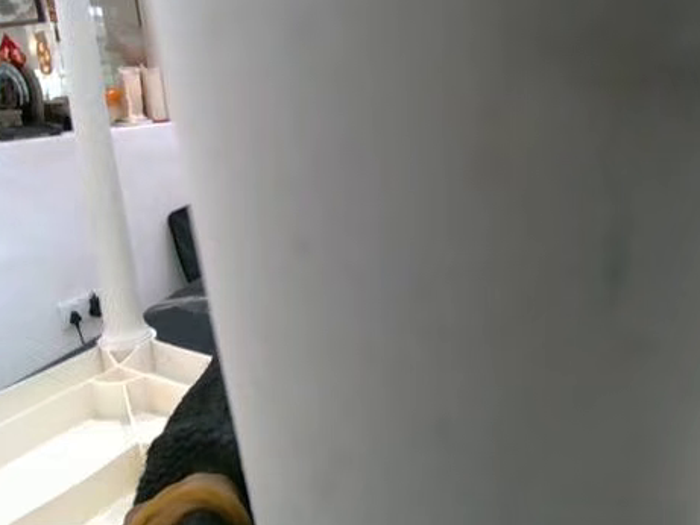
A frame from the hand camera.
Of the surface at (605, 141) and the surface at (78, 446), the one with the larger depth is the surface at (78, 446).
In camera coordinates, the surface at (356, 245) has a depth of 5 cm.
The distance separating the surface at (78, 446) and the surface at (649, 484) is roughly 47 cm.
Comparing the surface at (158, 483) with the surface at (55, 387), the nearer to the camera is the surface at (158, 483).
The image puts the surface at (293, 474) at a depth of 6 cm.
The Euclidean distance from the surface at (356, 245) to the surface at (55, 387) measures 55 cm.
The image puts the surface at (649, 484) at a depth of 6 cm.
In the real scene, the surface at (293, 474) and the surface at (605, 141) are separated by 4 cm, point to point.
